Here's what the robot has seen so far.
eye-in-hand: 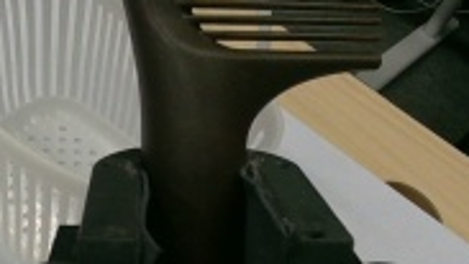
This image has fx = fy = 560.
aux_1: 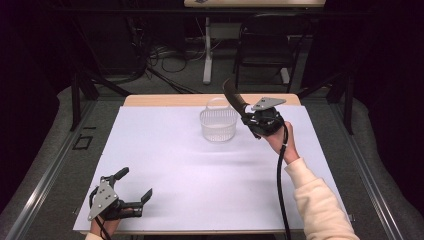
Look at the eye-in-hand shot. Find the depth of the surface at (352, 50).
8.6 centimeters.
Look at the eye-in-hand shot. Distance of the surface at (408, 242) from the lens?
32.0 centimeters.
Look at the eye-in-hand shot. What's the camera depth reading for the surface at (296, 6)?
8.3 centimeters.
